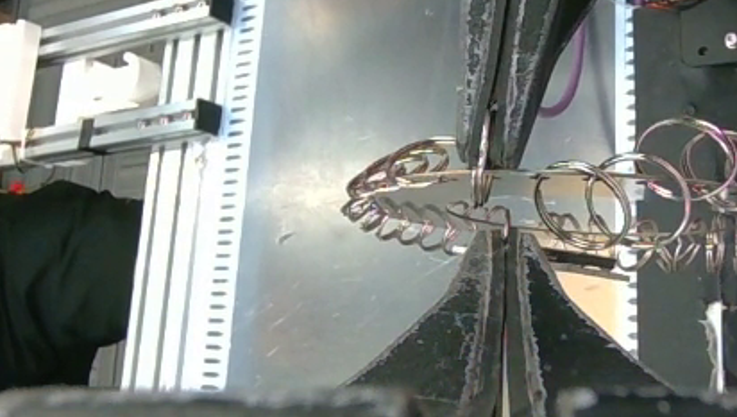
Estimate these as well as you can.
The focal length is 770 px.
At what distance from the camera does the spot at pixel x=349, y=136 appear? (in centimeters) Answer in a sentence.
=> I'd estimate 64.7 cm.
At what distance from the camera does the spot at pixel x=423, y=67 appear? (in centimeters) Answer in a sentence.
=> I'd estimate 61.4 cm.
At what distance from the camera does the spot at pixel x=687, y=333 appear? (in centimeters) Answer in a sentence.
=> I'd estimate 45.7 cm.
